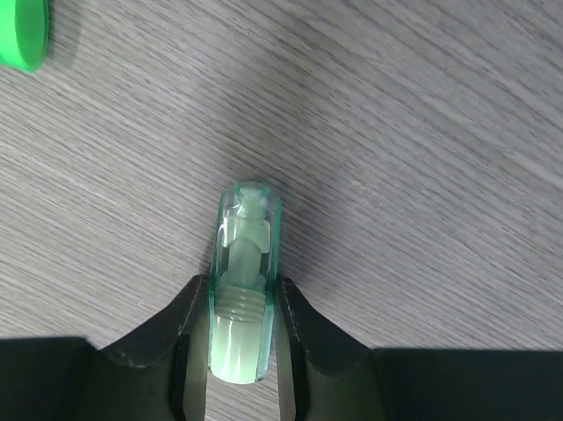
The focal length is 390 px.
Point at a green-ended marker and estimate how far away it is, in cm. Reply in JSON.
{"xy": [248, 221], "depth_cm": 13.4}
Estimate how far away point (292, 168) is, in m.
0.129
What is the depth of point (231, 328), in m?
0.138
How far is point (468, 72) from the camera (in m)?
0.111
